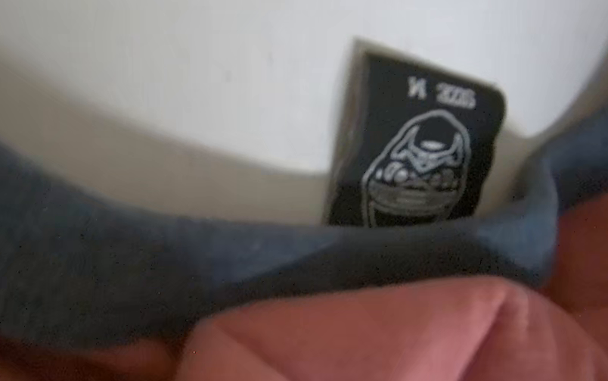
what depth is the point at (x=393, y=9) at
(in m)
That's 0.085 meters.

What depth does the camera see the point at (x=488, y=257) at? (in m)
Somewhere near 0.098 meters.

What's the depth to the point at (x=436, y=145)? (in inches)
It's roughly 3.6 inches from the lens.

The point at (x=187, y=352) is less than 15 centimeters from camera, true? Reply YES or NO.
YES.

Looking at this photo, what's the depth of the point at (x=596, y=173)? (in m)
0.118 meters.

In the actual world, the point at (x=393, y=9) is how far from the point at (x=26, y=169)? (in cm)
5.8 centimeters or so.

